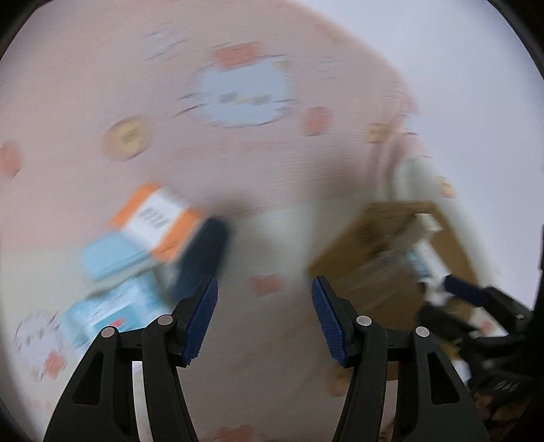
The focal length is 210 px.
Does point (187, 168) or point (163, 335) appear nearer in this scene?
point (163, 335)

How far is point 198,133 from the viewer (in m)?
0.301

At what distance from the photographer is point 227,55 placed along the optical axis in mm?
244

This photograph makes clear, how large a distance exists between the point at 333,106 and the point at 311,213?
0.833 ft

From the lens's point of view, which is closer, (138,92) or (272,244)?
(138,92)

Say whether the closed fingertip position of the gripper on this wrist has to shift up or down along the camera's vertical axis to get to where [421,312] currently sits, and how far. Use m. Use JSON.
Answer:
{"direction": "down", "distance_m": 0.040}

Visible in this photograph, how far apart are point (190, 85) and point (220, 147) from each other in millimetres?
123

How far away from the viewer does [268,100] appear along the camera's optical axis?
327 mm

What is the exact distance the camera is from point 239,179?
38.5 cm

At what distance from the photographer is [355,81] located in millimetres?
373

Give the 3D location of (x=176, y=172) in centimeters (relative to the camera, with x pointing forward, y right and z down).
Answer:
(31.3, -15.4, -9.2)

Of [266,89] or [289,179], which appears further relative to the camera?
[289,179]

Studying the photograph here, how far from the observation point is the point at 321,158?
0.459 meters

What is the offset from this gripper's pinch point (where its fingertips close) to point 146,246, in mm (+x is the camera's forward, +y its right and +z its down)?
(116, -165, -11)

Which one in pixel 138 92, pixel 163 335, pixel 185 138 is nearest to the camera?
pixel 163 335

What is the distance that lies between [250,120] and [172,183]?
17.5cm

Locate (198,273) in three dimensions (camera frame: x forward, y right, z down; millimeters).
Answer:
(303, -109, 70)

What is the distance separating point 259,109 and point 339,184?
299 mm

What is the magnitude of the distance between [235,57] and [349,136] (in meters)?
0.333

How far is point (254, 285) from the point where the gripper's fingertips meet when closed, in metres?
0.221

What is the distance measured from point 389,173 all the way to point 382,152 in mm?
62

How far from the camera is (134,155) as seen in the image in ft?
0.841

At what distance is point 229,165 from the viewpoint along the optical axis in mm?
361

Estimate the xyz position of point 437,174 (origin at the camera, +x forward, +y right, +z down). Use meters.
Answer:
(0.381, 0.414, -0.133)

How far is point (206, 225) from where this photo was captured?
1.100 feet

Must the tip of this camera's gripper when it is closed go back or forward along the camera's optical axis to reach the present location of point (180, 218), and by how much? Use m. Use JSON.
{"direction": "forward", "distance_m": 0.153}

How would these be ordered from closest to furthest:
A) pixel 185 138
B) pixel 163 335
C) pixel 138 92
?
pixel 163 335 → pixel 138 92 → pixel 185 138
